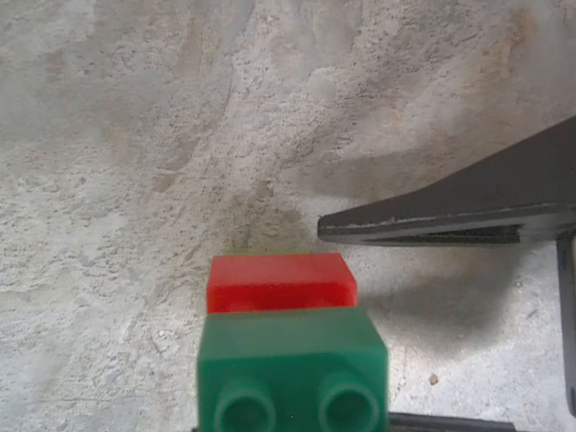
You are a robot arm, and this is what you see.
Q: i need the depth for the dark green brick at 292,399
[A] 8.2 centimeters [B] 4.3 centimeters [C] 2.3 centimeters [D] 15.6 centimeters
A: [A]
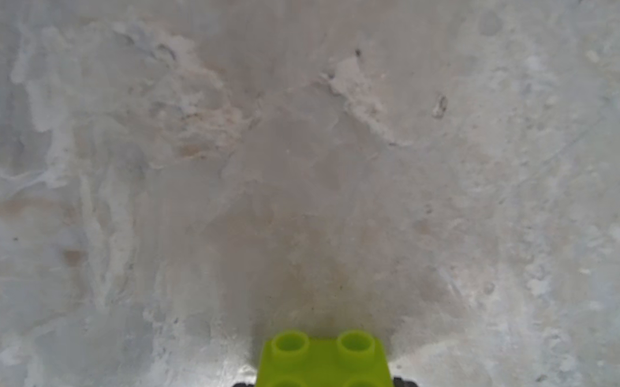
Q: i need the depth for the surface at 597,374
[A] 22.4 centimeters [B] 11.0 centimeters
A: [B]
